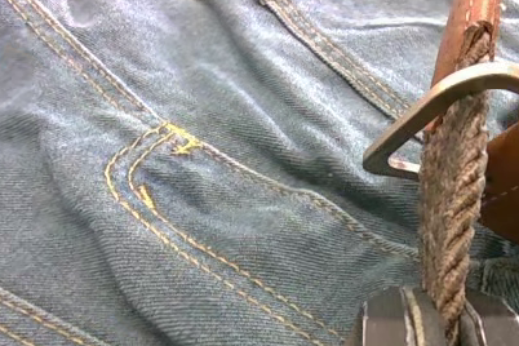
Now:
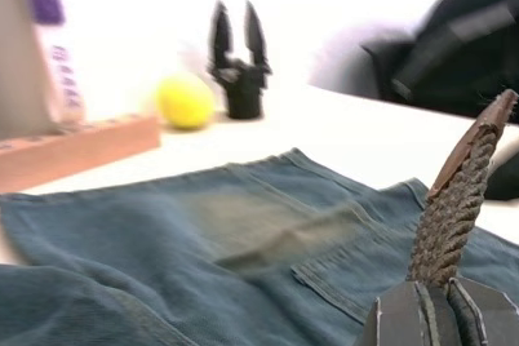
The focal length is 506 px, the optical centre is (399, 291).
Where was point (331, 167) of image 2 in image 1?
out of view
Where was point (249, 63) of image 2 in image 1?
out of view
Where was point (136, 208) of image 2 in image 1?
out of view
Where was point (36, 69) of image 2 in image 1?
out of view
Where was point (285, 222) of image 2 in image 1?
out of view
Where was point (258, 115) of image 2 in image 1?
out of view
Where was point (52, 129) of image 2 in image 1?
out of view
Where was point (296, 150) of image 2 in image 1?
out of view
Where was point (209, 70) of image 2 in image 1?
out of view
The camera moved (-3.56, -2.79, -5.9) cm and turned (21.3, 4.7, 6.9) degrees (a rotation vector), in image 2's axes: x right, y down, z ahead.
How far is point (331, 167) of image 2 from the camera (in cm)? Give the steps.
In image 1: out of view, so can't triangulate
Depth ≈ 58.1 cm
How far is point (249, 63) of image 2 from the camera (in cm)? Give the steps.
In image 1: out of view, so can't triangulate
Depth ≈ 74.9 cm
